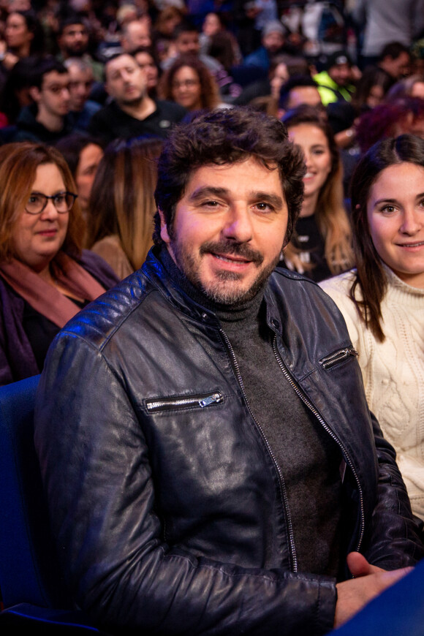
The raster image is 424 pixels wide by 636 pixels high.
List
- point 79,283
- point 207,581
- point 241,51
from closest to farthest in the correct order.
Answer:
1. point 207,581
2. point 79,283
3. point 241,51

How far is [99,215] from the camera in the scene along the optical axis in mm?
3221

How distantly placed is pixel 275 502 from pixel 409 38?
799 cm

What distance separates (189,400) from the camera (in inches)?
55.7

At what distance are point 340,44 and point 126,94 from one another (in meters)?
4.61

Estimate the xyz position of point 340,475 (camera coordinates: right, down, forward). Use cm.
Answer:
(30, 37, 166)

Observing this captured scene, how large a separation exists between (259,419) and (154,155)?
1.94 m

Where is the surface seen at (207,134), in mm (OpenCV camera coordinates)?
(-9, -398, 1509)

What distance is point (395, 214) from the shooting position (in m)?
2.13

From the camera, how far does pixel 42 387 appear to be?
1.37 meters

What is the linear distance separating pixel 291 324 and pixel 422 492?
0.66 m

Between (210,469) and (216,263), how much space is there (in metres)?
0.44

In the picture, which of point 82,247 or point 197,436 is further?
point 82,247

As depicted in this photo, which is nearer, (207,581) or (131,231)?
(207,581)

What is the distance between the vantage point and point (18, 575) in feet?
5.04

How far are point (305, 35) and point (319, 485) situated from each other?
9232mm

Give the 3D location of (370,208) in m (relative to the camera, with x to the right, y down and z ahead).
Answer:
(0.50, -0.34, 2.18)

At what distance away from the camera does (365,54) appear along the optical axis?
8531 millimetres

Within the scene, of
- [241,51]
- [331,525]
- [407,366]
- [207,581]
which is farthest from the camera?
[241,51]

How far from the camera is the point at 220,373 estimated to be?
1485mm

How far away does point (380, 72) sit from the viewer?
6672 millimetres

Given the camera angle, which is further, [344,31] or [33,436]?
[344,31]

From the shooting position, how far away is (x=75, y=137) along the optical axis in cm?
410
